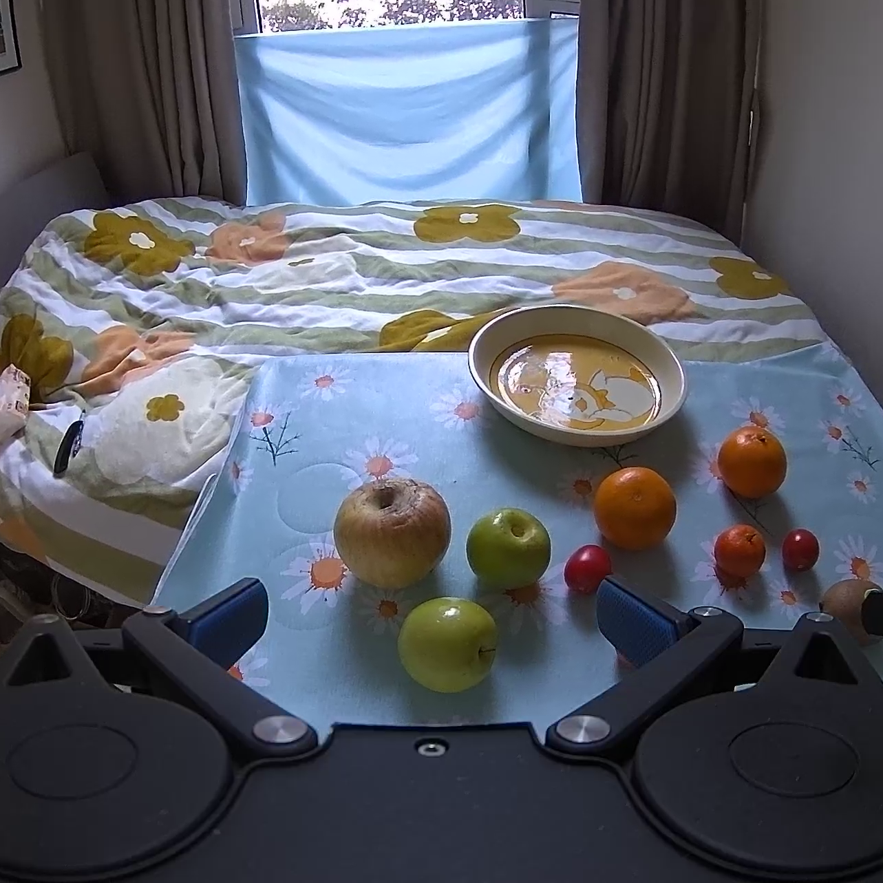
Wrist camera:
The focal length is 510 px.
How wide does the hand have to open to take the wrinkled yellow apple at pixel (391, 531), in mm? roughly 72 millimeters
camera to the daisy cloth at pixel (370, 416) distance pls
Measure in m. The camera is 0.460 meters from the daisy cloth at pixel (370, 416).
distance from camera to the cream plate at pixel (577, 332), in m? That's 0.515 meters.
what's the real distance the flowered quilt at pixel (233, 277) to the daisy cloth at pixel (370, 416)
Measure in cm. 86.4 centimeters
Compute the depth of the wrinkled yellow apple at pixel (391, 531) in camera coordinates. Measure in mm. It's 296 millimeters away.
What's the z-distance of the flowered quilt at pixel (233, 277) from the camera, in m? Estimated at 1.099 meters.
